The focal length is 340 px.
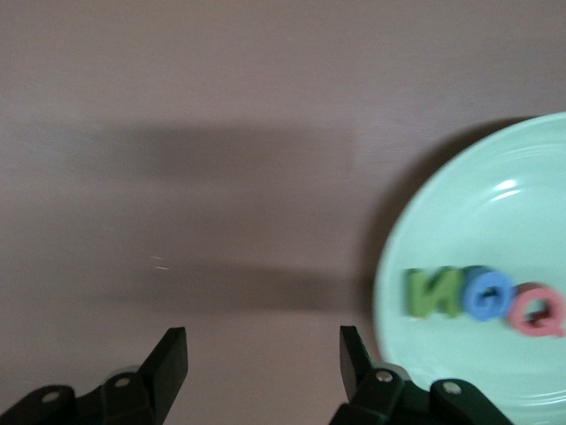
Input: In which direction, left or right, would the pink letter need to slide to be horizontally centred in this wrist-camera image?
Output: Left
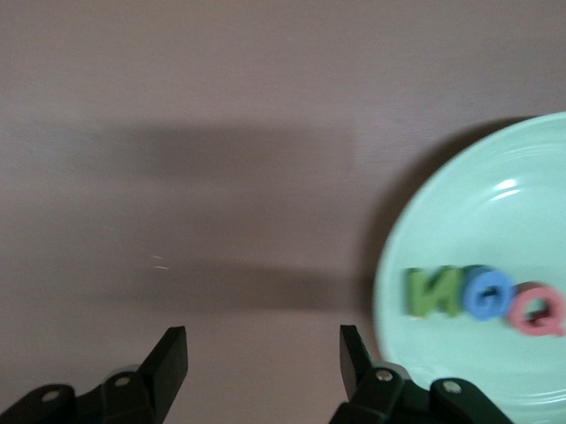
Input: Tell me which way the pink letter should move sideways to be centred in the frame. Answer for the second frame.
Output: Left
